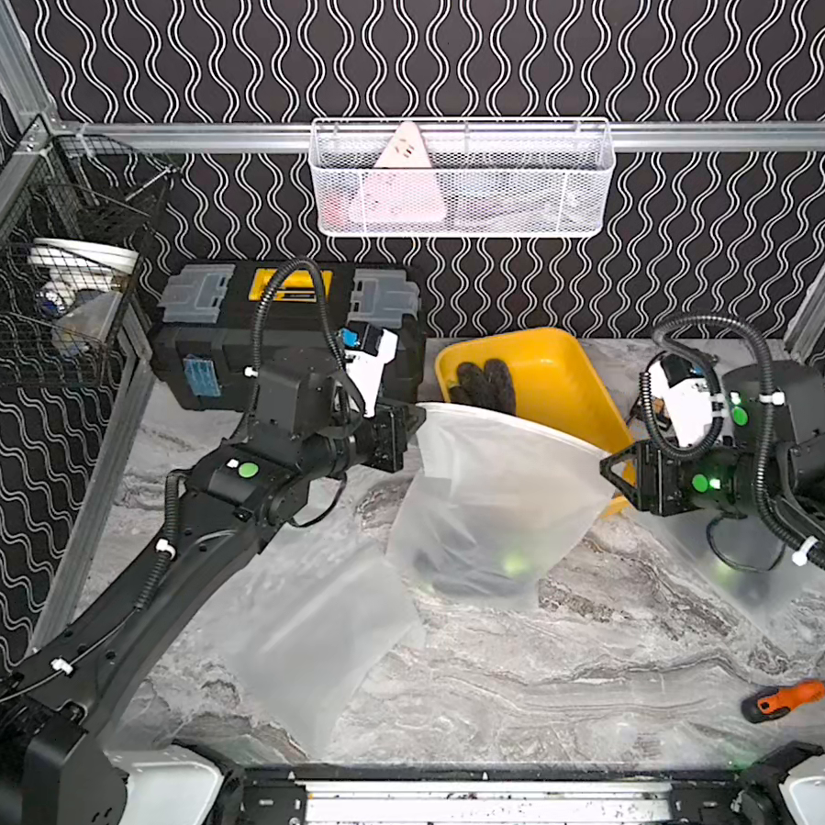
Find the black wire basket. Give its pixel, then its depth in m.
(51, 281), 0.882 m
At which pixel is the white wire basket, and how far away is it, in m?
(380, 176), 0.917 m
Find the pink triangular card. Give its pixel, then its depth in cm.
(401, 187), 88.0 cm
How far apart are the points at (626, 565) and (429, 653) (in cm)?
30.4
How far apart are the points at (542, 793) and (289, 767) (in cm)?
29.8
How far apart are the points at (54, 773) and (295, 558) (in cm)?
57.3
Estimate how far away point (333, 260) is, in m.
1.14
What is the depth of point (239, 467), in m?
0.56
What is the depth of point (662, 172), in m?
1.02
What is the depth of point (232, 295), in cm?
104.7
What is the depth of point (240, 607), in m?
0.92
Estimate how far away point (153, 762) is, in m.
0.57
